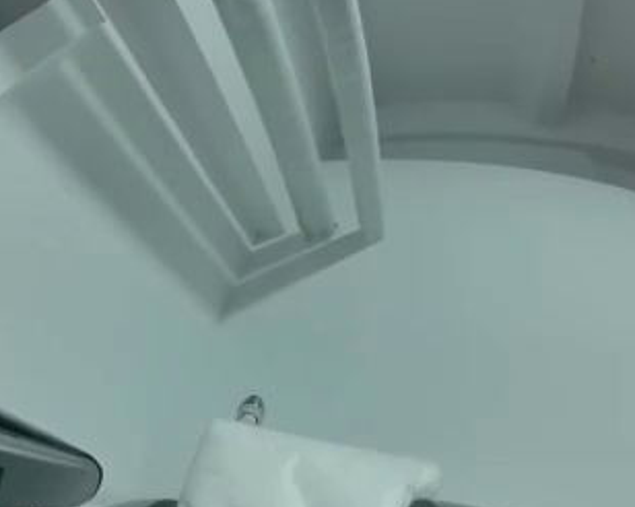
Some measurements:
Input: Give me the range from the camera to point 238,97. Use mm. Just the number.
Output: 988
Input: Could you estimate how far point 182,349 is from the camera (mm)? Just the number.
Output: 937
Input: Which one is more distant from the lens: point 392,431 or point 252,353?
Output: point 252,353
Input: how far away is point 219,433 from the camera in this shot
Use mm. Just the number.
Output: 87
